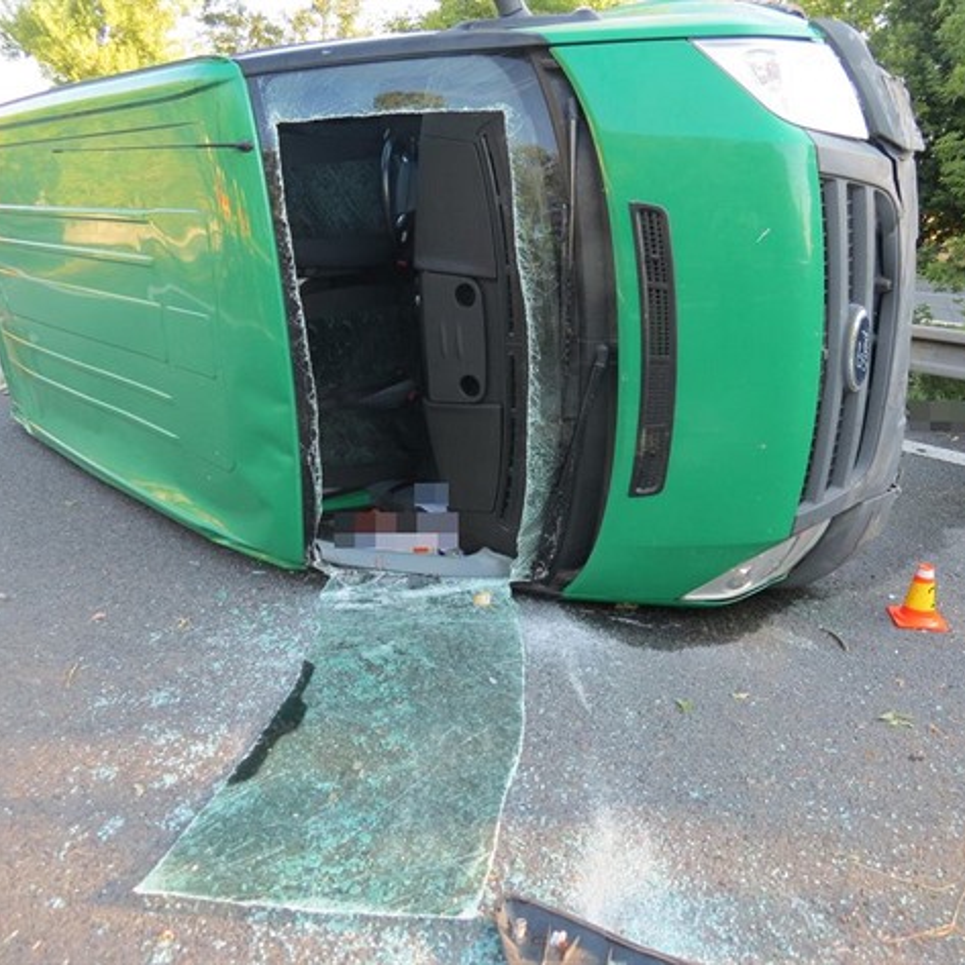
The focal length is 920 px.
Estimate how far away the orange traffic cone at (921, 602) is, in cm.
311.1
